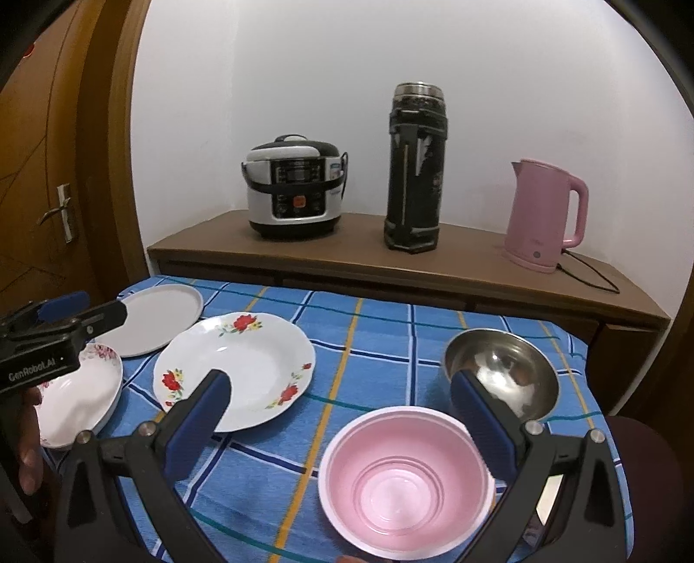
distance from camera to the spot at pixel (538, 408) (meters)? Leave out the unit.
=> 0.176
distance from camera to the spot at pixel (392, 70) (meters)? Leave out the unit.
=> 0.549
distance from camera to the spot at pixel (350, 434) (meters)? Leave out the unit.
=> 0.168
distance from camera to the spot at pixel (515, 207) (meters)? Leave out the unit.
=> 0.466
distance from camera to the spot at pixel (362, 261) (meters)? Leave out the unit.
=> 0.439
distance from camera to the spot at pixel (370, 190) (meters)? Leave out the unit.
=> 0.747
